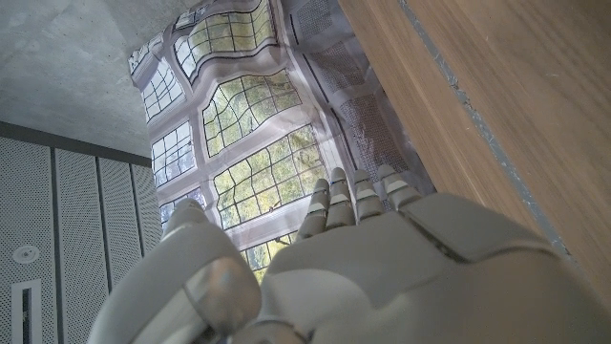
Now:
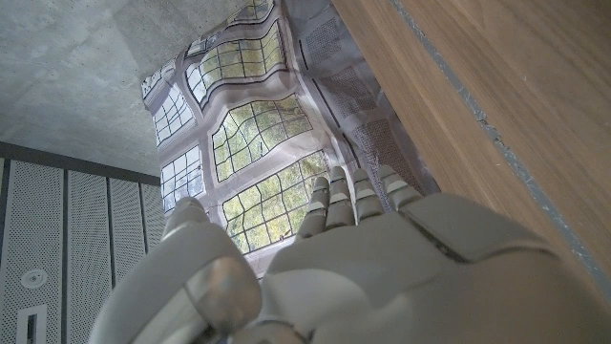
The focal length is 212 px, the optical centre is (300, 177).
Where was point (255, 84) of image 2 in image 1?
[245, 59]
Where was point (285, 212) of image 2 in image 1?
[275, 184]
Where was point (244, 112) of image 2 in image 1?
[234, 86]
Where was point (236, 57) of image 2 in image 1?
[225, 31]
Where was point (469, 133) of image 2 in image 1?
[444, 100]
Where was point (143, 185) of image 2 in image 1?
[134, 166]
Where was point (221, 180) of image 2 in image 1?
[211, 155]
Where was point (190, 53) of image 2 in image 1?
[178, 26]
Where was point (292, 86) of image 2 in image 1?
[283, 61]
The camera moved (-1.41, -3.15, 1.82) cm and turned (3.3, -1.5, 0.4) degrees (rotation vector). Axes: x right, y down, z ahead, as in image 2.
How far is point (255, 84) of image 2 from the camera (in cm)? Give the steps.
Match in image 1: (245, 59)
Lens distortion: small, but non-square pixels can throw off triangulation
Depth ≈ 68.5 cm
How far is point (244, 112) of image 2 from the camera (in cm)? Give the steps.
Match in image 1: (234, 86)
Lens distortion: small, but non-square pixels can throw off triangulation
Depth ≈ 61.9 cm
